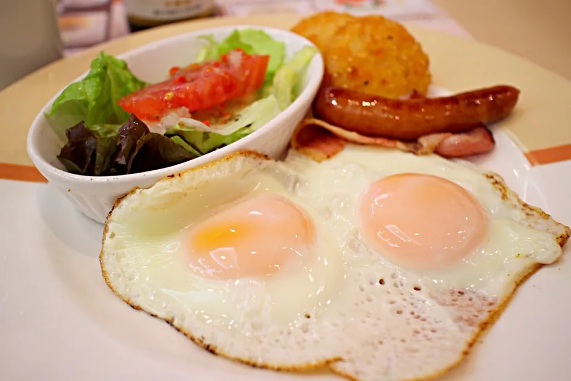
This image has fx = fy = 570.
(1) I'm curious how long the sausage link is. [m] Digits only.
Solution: 0.087
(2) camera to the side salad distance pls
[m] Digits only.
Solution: 0.235
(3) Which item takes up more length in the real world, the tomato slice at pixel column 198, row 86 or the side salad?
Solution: side salad
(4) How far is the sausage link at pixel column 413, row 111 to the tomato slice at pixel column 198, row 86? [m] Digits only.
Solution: 0.093
